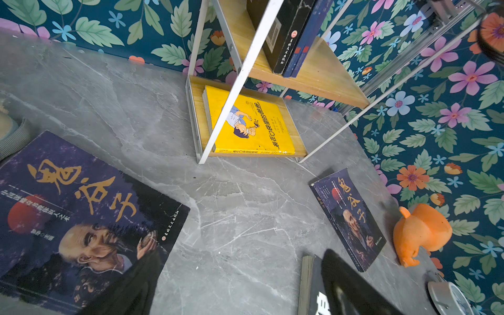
In the camera image, which way should you move to go from the portrait book at (90, 226) toward the yellow book at (254, 131), left or right? right
Sweeping a sheet leftward across the whole view, which ends up covered first: the yellow book at (254, 131) or the portrait book at (90, 226)? the yellow book
If a background remover erased everything farther away than the nearer of the yellow book at (254, 131) and the portrait book at (90, 226), would the yellow book at (254, 131) survive? no
If this photo were rotated 180 degrees, which would then sit nearer the bottom edge, the portrait book at (90, 226) or the navy book at (317, 10)? the navy book
If a depth cutoff kept only the closer of the portrait book at (90, 226) and the yellow book at (254, 131), would the portrait book at (90, 226) be cut out? no
